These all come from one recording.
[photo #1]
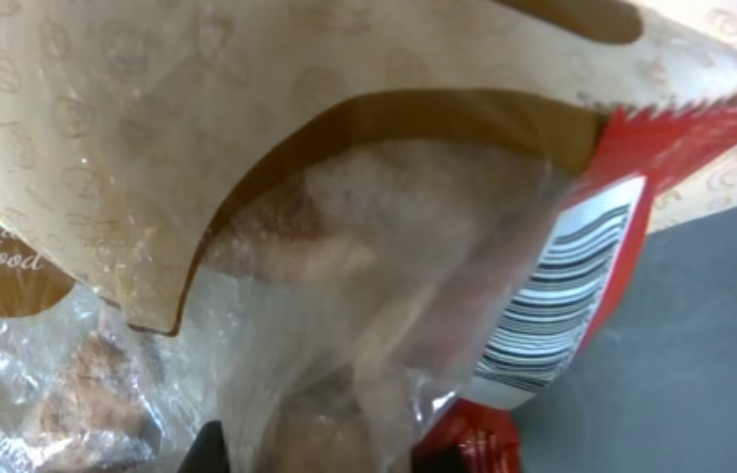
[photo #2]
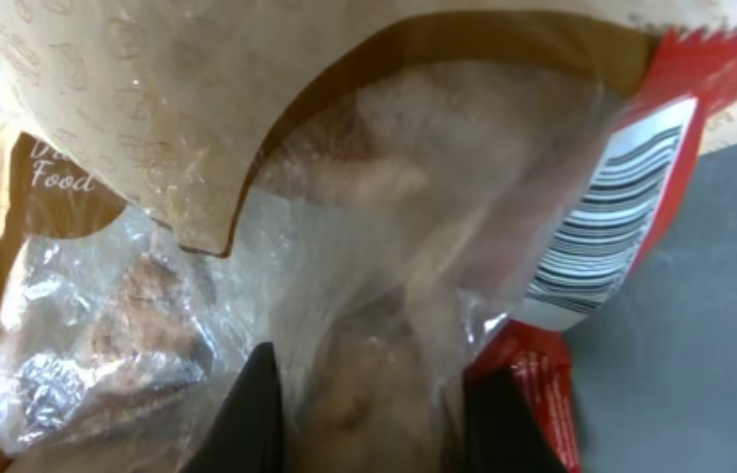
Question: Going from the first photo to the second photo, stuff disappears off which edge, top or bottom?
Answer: top

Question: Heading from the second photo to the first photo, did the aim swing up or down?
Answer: up

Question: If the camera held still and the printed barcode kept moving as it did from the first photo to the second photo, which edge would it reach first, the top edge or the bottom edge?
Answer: the top edge

